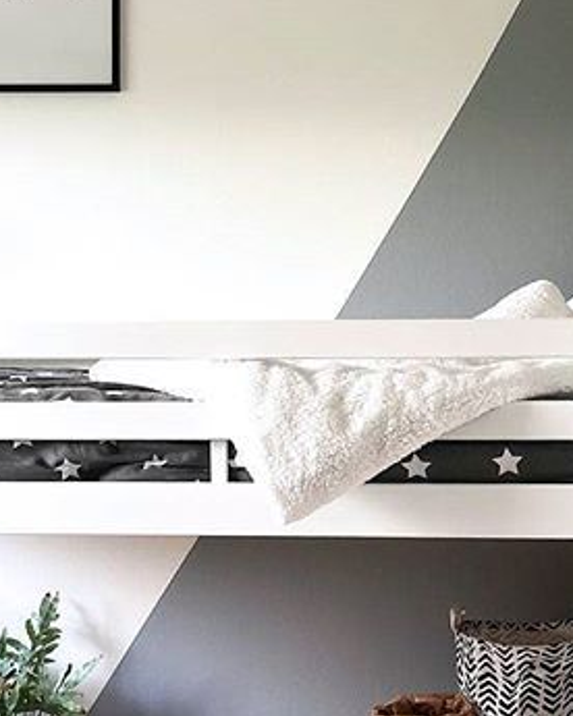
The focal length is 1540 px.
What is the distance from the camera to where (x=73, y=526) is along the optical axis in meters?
2.43

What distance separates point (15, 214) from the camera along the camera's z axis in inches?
134

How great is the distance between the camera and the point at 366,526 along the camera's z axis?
238 cm

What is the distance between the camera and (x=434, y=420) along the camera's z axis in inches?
90.6

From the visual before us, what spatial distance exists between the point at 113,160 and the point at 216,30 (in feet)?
1.19

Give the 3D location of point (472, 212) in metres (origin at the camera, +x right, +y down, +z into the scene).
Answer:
(0.40, -0.31, 3.31)

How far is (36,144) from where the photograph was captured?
3384mm

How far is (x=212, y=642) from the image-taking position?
11.0 ft

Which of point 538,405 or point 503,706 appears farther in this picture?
point 503,706

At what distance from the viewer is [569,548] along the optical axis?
129 inches

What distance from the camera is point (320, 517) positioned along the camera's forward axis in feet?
7.81

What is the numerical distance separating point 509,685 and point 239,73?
4.65 ft

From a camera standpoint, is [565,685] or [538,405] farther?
[565,685]

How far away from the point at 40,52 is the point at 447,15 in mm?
887

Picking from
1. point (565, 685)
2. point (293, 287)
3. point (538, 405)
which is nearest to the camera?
point (538, 405)

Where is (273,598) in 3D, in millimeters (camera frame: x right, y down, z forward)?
(-29, 522, 3338)

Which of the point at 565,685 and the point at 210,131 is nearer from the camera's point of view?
the point at 565,685

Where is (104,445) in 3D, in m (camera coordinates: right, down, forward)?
(-0.29, 0.14, 2.43)

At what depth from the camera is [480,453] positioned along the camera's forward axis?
2.38 meters

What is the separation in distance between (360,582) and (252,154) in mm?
956

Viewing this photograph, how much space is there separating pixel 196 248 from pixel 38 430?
1.03 metres

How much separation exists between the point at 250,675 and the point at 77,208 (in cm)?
109

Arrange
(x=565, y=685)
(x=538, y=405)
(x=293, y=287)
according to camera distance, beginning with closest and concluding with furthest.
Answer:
(x=538, y=405), (x=565, y=685), (x=293, y=287)
